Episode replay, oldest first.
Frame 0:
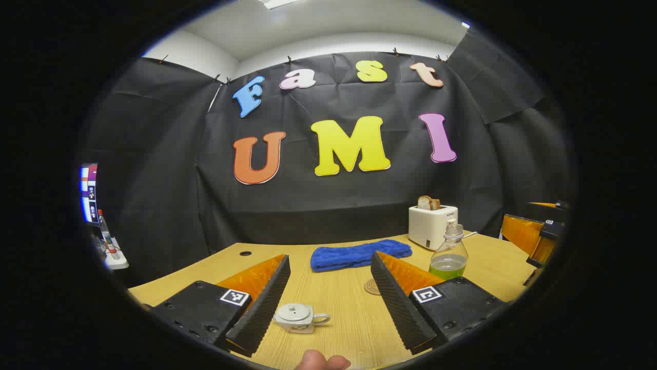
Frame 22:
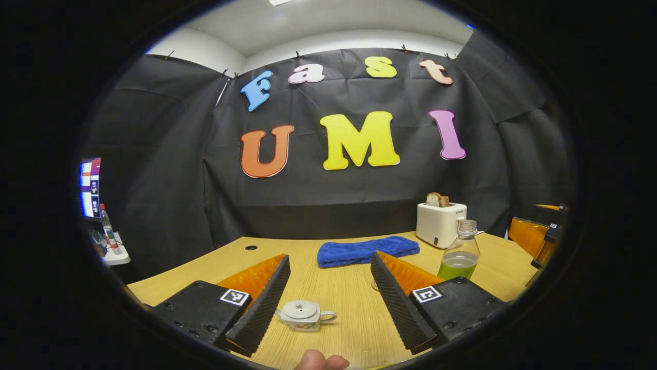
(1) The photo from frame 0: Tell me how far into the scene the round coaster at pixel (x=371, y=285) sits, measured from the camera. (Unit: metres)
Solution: 0.318 m
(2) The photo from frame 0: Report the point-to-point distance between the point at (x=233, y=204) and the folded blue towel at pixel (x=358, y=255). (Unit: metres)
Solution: 0.656 m
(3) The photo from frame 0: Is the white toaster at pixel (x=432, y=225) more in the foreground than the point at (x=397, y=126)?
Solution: Yes
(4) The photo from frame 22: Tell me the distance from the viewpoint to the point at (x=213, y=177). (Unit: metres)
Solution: 0.769 m
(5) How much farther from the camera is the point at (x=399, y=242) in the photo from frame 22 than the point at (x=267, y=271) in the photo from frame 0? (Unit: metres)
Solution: 0.378 m
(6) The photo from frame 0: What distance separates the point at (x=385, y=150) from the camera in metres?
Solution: 0.691 m
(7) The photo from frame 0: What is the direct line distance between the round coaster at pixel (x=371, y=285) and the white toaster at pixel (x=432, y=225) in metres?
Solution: 0.289 m
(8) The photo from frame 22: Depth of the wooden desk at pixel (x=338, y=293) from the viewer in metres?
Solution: 0.295 m
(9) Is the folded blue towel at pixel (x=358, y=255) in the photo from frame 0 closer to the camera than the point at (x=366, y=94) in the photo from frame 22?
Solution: Yes
